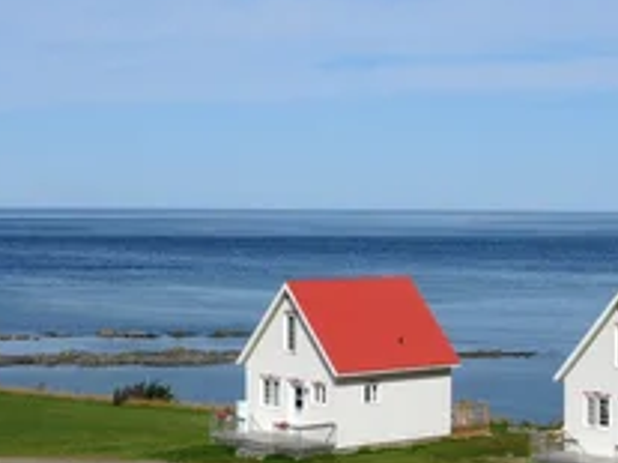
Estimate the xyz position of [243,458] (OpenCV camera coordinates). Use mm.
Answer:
(-2257, 7845, 58723)

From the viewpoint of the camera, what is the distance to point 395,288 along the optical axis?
215 ft

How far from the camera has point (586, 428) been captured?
2257 inches

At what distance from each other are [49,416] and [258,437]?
1266 centimetres

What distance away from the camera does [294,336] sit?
2463 inches

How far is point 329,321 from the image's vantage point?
205 feet

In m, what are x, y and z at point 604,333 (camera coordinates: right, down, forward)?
(10.06, 3.46, 57.24)

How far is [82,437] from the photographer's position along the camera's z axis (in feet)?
207

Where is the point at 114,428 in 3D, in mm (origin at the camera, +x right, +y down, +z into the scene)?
(-7450, 7580, 65506)

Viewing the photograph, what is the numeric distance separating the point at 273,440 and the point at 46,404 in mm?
17026

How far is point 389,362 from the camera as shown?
203ft

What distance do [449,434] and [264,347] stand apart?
25.5 ft

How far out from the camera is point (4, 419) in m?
67.4

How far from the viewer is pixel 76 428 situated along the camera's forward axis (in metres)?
65.6

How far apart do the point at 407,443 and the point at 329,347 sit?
4854mm

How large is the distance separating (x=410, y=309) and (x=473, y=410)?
15.9 ft

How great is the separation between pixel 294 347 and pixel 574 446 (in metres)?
11.3

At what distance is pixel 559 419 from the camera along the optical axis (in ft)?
257
